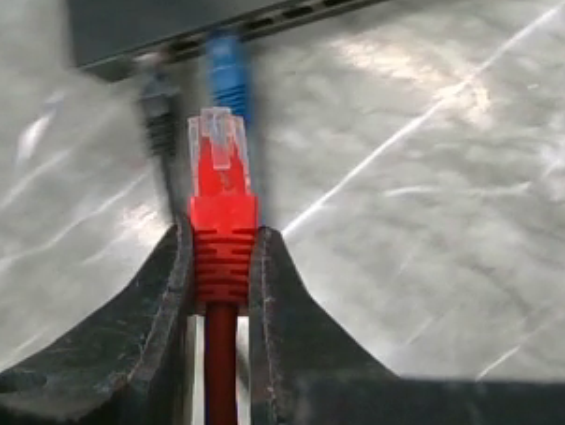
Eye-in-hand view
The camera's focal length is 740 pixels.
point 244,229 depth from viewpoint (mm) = 141
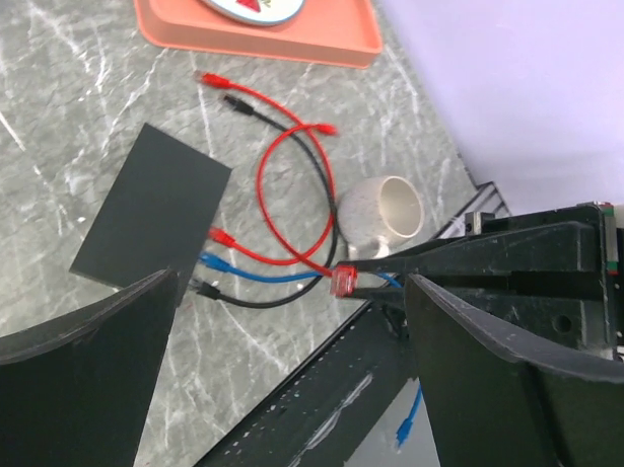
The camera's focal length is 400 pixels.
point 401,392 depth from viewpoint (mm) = 534
